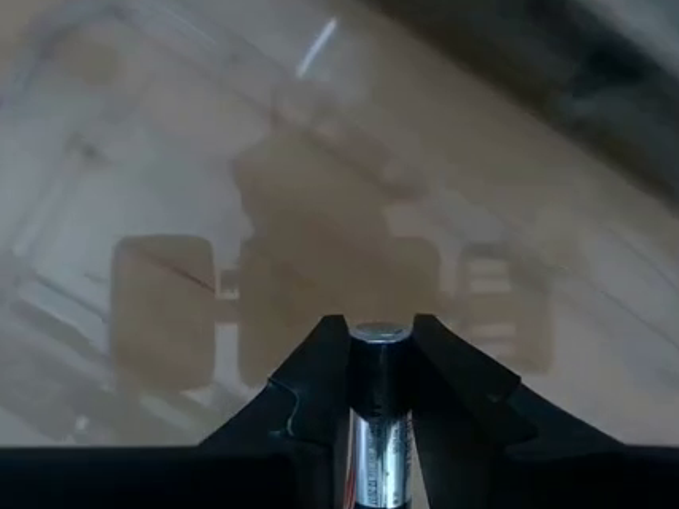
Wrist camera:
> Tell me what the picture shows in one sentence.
A cylindrical battery is held upright between two black gripper fingers over a shiny, pale surface that shows a blurry, brownish reflection.
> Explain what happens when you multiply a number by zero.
Multiplying any number by zero gives zero.
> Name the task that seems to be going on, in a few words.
Picking up or moving a battery
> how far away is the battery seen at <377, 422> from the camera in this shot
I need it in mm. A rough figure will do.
92 millimeters
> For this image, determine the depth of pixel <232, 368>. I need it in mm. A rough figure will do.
128 millimeters
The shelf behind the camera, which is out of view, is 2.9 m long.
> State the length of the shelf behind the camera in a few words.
2.9 m
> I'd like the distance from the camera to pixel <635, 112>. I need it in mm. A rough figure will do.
123 millimeters
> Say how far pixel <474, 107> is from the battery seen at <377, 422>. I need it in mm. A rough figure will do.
75 millimeters
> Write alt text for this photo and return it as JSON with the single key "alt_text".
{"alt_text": "Black gripper fingers holding a black and silver cylindrical battery above a pale, glossy surface with a brownish reflection."}
